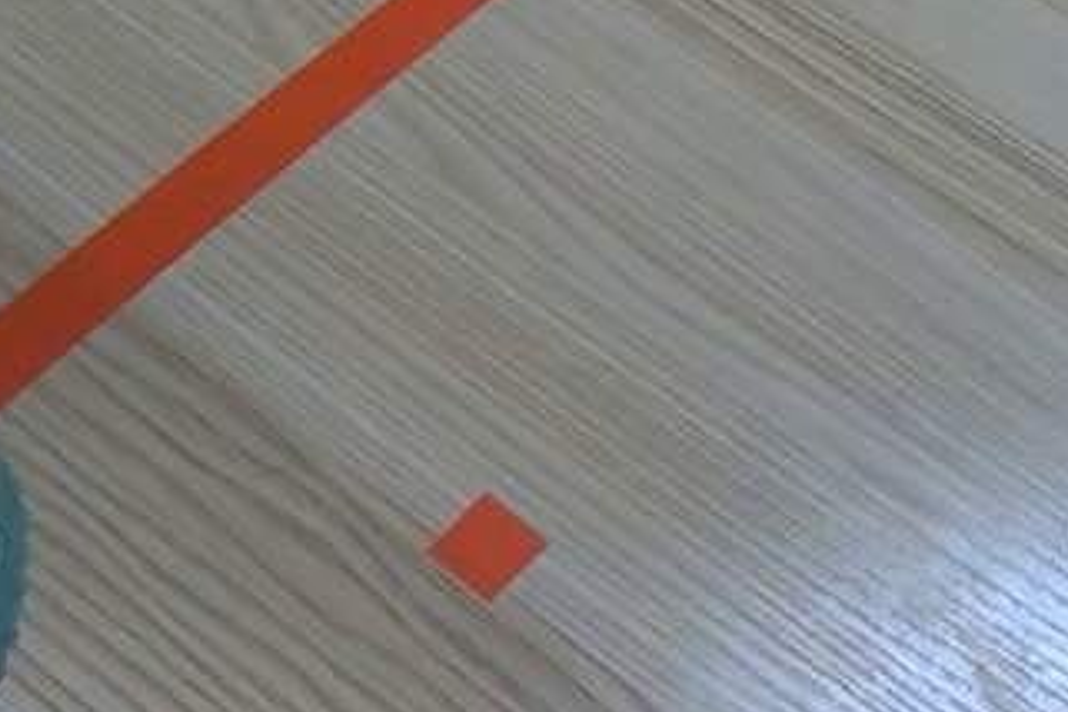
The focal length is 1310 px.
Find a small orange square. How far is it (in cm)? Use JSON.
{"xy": [484, 540], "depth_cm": 29.9}
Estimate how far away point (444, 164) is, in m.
0.341
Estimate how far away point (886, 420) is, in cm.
32.8
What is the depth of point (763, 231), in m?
0.347
